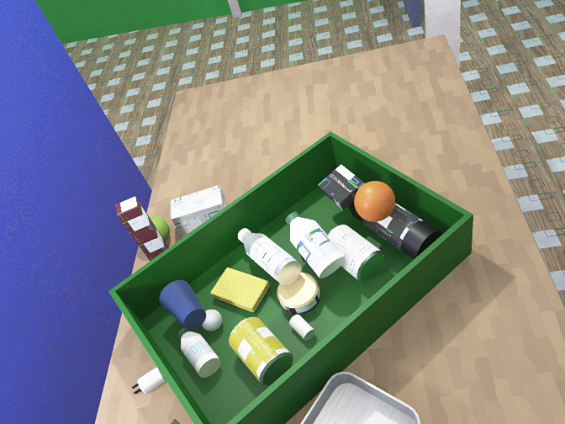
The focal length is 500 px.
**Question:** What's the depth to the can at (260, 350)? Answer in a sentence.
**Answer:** The depth is 88.7 centimeters.

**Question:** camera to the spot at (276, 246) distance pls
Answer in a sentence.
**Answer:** The depth is 103.1 centimeters.

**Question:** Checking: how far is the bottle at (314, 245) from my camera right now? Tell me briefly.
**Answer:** 96.7 centimeters from the camera.

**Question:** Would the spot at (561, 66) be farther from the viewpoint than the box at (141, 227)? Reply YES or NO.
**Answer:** YES

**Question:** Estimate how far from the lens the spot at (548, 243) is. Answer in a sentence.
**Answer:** I'd estimate 184.1 centimeters.

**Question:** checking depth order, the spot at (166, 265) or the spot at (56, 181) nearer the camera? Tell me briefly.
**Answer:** Closer: the spot at (166, 265)

